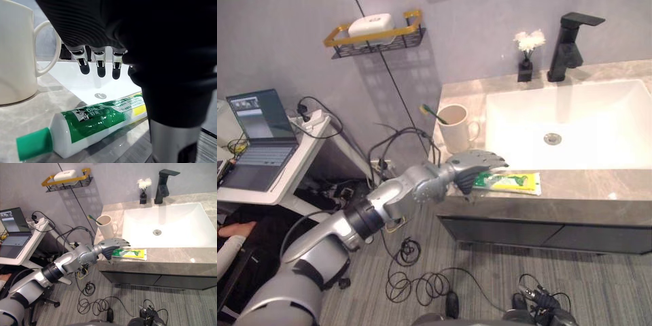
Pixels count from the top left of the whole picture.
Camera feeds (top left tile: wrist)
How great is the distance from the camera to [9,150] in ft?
0.273

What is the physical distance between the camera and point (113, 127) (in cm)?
10.1

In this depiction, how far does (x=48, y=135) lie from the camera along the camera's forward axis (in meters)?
0.078

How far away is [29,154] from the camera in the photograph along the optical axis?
2.78 inches

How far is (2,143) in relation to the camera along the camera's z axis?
0.284 ft

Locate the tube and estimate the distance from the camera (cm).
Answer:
[102, 119], 9.7 cm

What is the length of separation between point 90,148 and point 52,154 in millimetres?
31

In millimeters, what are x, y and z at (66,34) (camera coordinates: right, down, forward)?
(-31, -35, 71)

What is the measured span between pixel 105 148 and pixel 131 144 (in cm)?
2.7

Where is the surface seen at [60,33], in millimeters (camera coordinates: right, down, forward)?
(-36, -36, 72)

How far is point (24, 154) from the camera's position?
0.230ft

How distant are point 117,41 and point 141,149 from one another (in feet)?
0.337

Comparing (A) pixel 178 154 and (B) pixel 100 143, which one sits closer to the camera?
(A) pixel 178 154

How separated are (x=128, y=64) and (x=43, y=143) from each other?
0.083m

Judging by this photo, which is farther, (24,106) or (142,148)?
(24,106)

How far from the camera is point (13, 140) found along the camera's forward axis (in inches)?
3.61

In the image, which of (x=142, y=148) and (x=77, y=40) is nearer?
(x=77, y=40)

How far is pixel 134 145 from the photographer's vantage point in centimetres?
10.6
